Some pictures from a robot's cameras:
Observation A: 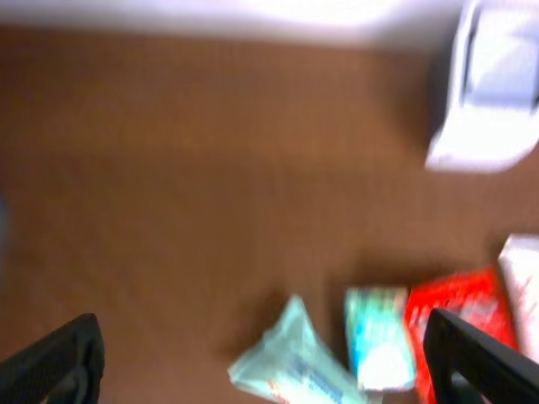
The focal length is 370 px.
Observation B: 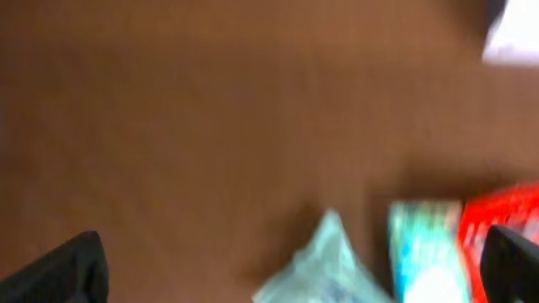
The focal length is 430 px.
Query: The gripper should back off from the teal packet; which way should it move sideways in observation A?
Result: left
